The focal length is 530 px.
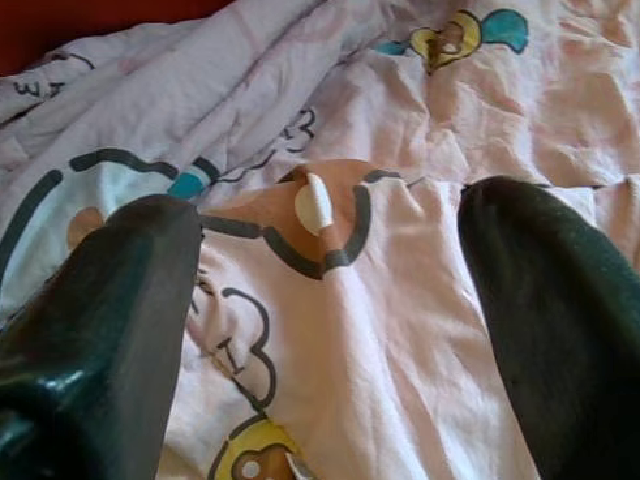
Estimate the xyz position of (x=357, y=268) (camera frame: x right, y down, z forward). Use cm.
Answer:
(2.1, 1.6, 29.4)

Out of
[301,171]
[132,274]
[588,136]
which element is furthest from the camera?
[588,136]

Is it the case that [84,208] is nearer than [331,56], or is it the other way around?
[84,208]

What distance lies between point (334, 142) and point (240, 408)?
0.22 m

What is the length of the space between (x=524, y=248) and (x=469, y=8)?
0.46 m

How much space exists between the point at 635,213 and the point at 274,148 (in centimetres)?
25.9

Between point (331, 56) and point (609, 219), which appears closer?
point (609, 219)

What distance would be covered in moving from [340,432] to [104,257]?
0.705 feet

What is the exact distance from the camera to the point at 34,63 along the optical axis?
0.40m

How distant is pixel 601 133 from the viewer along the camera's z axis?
402 millimetres

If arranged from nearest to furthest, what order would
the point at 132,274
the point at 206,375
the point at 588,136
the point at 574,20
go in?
the point at 132,274 → the point at 206,375 → the point at 588,136 → the point at 574,20

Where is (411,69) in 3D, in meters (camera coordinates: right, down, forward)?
(0.078, -0.146, 0.454)

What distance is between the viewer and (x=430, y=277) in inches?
11.43

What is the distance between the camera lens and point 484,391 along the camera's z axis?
267mm

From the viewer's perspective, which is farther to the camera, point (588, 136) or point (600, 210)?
point (588, 136)

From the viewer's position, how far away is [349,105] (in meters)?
0.43

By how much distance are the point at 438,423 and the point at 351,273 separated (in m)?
0.09

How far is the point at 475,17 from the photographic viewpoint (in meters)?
0.47

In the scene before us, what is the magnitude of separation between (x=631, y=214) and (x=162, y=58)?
13.53 inches

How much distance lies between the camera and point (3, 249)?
13.50 inches

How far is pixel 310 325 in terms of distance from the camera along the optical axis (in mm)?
283

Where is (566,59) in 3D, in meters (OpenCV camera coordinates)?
(0.212, -0.156, 0.453)

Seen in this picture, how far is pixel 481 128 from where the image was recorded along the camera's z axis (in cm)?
41.3
